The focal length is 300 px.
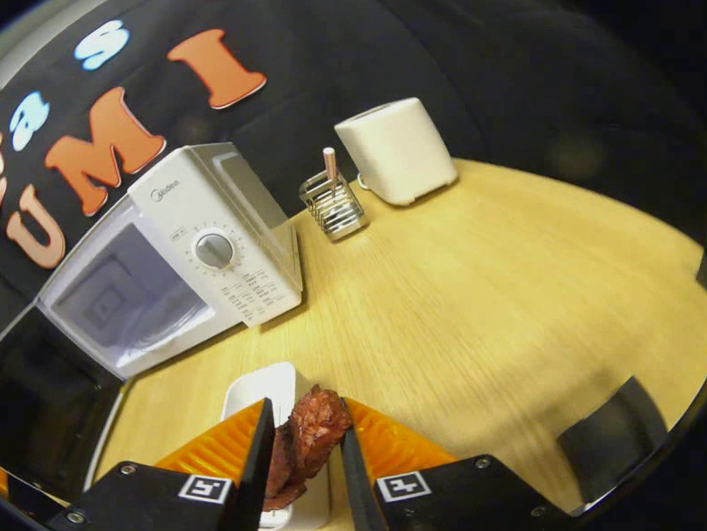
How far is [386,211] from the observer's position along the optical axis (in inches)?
17.88

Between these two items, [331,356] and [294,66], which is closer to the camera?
[331,356]

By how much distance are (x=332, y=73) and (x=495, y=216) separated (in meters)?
0.56

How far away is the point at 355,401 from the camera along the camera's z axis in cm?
13.0

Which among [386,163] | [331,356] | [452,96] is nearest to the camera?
[331,356]

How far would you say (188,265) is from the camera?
0.26 metres

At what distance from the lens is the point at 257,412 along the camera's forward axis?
4.50 inches

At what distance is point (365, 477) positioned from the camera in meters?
0.07

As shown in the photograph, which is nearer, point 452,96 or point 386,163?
point 386,163

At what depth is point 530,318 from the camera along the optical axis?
17.3cm

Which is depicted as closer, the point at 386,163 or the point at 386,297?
the point at 386,297

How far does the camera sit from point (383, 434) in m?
0.10

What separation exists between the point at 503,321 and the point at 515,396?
66mm

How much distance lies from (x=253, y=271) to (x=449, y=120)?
0.68m

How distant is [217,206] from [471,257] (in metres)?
0.24

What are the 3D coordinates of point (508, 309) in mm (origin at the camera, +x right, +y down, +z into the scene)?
(116, 35, 191)

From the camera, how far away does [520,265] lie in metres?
0.22

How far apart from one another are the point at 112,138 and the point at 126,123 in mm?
58

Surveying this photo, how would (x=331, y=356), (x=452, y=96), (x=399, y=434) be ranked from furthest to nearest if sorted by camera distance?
(x=452, y=96), (x=331, y=356), (x=399, y=434)

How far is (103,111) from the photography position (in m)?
0.43

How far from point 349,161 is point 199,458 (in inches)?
28.31

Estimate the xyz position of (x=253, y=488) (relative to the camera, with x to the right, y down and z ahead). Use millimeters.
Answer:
(-27, 81, 62)

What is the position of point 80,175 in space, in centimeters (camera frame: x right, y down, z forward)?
(-72.5, -30.1, 48.8)
